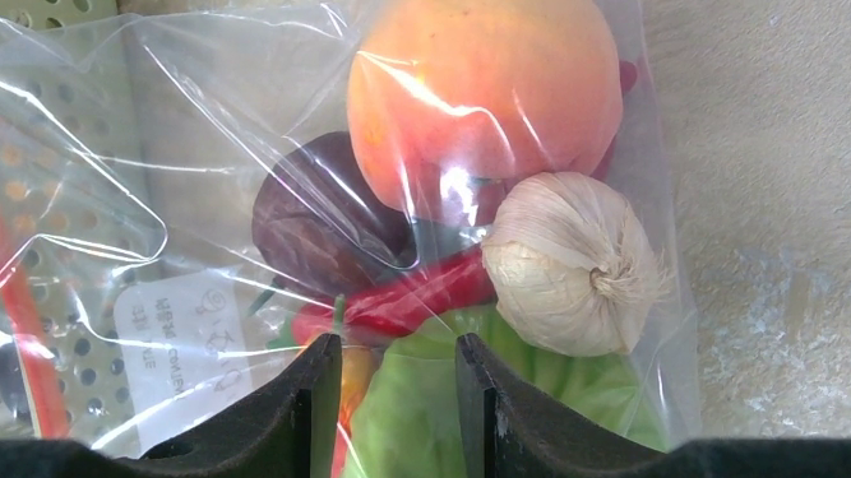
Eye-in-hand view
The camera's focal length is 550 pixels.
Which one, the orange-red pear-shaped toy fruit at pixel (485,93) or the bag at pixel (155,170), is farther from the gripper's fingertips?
bag
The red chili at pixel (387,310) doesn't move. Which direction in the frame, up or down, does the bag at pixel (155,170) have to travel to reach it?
down
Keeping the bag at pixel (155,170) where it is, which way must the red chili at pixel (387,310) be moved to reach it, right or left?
left
